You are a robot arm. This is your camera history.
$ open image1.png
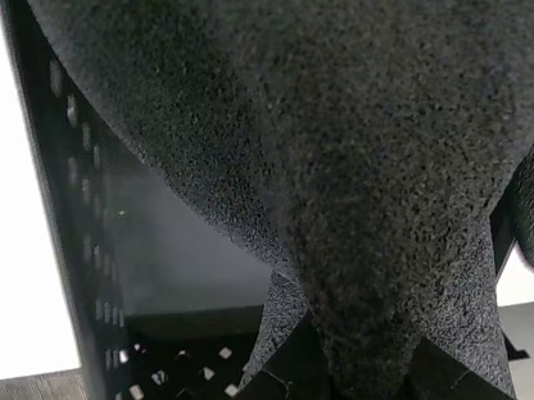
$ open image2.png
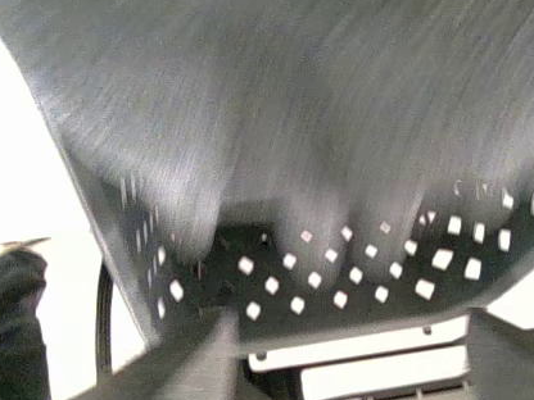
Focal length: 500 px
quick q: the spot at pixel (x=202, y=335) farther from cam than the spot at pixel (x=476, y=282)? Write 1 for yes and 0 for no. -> 0
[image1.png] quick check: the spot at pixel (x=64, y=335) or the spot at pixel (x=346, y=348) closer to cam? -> Of the spot at pixel (x=346, y=348) and the spot at pixel (x=64, y=335), the one nearer the lens is the spot at pixel (x=346, y=348).
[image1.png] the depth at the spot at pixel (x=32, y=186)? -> The distance between the camera and the spot at pixel (x=32, y=186) comes out to 17.3 cm.
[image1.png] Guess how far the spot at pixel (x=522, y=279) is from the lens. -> The spot at pixel (x=522, y=279) appears at a camera distance of 26.1 cm.
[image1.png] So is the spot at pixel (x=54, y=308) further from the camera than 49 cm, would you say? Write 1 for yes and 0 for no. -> 0
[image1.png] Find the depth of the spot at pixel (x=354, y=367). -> Seen from the camera, the spot at pixel (x=354, y=367) lies at a depth of 7.5 cm.
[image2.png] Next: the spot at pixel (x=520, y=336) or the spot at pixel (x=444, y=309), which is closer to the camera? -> Between the spot at pixel (x=520, y=336) and the spot at pixel (x=444, y=309), the one closer to the camera is the spot at pixel (x=520, y=336).
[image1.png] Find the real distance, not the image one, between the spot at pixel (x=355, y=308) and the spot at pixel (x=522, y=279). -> The estimated distance from the spot at pixel (x=522, y=279) to the spot at pixel (x=355, y=308) is 22.6 cm.
